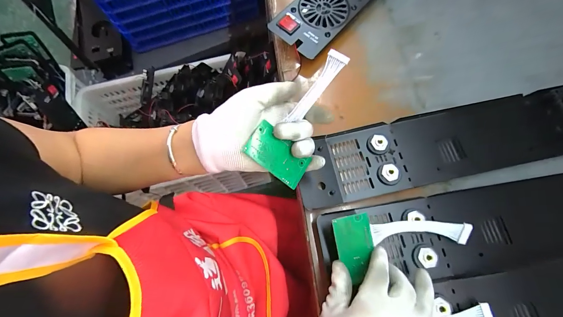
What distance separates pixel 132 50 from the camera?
1.187 metres

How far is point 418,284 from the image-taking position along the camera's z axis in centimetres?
26.5

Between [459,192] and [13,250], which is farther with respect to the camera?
[459,192]

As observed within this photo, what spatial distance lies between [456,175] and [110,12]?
1.315 meters

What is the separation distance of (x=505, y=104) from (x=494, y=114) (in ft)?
0.081

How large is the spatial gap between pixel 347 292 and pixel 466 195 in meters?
0.204

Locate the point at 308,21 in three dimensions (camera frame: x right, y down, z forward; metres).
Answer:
(0.044, -0.223, 0.418)

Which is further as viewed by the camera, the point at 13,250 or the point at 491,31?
the point at 491,31

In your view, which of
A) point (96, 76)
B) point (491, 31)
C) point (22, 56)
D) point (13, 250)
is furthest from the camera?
point (96, 76)

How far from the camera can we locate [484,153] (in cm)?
35.0

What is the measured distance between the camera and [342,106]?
402 millimetres

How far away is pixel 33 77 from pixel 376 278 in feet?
3.672

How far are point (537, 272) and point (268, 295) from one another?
0.361m

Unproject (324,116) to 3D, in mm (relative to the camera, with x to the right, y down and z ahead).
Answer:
(47, -46, 280)

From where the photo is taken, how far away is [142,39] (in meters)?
1.166

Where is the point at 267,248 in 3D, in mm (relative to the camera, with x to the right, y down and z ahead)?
(-25, 163, 466)

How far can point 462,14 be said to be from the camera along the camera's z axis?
44.4 centimetres

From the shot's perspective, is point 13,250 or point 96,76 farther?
point 96,76

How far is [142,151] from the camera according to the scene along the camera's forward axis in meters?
0.298

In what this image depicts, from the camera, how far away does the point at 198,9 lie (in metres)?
1.101

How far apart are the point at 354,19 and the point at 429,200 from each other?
31.4 cm

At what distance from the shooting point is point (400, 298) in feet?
0.796

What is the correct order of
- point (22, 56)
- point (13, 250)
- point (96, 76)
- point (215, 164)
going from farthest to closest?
1. point (96, 76)
2. point (22, 56)
3. point (215, 164)
4. point (13, 250)
